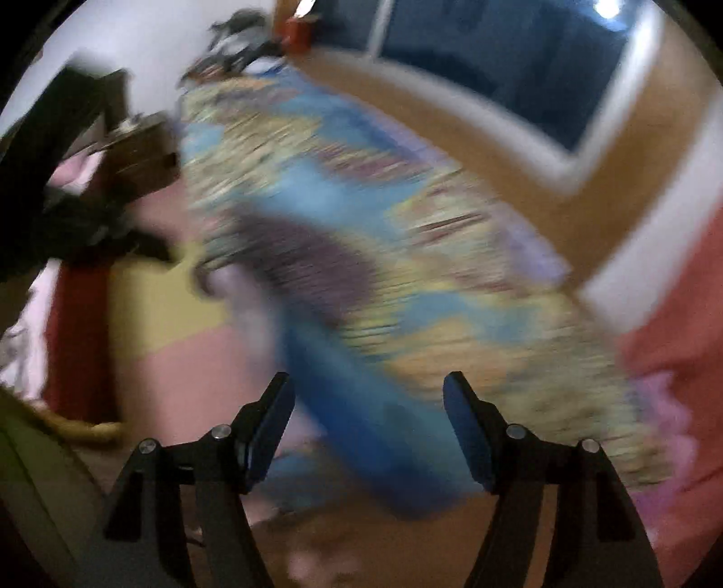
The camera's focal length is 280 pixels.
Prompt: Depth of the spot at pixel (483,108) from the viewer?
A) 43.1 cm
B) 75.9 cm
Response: A

